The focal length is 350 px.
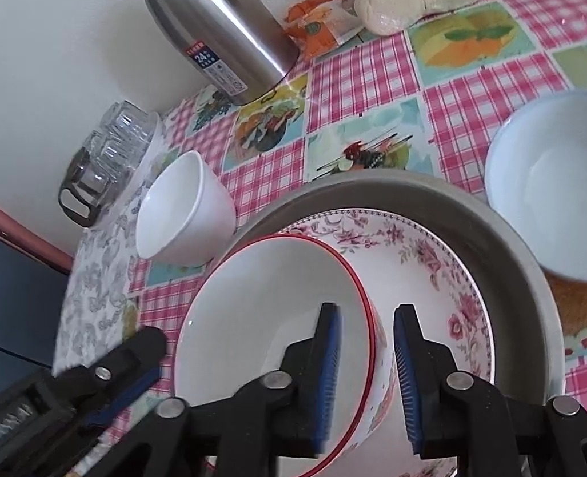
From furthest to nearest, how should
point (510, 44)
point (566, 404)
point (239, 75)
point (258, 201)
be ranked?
point (239, 75), point (258, 201), point (510, 44), point (566, 404)

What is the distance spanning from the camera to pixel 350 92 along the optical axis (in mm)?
336

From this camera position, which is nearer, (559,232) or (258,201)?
(559,232)

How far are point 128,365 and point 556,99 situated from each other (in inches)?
10.20

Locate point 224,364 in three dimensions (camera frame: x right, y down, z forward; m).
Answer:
(-0.039, 0.067, 0.177)

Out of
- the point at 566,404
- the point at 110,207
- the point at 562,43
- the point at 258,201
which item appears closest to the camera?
the point at 566,404

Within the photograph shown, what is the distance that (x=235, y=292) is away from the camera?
18.2 cm

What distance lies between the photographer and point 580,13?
198 millimetres

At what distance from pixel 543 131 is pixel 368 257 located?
13.1cm

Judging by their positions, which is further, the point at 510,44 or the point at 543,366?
the point at 510,44

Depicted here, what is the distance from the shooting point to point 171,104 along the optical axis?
683 mm

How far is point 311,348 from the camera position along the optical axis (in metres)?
0.098

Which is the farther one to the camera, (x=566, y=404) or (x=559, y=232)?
(x=559, y=232)

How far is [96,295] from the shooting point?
0.526m

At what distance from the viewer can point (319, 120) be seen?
0.345 metres

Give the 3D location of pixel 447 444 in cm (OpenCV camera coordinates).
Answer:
(3.1, 4.6, 6.2)

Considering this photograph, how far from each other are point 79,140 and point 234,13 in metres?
0.653

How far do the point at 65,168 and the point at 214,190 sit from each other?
33.81 inches

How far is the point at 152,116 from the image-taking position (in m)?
0.645

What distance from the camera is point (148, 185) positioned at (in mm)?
554

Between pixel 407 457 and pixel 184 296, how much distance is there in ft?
0.925

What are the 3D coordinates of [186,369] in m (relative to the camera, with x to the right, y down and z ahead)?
(-0.058, 0.068, 0.170)

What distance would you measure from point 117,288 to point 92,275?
14.1cm
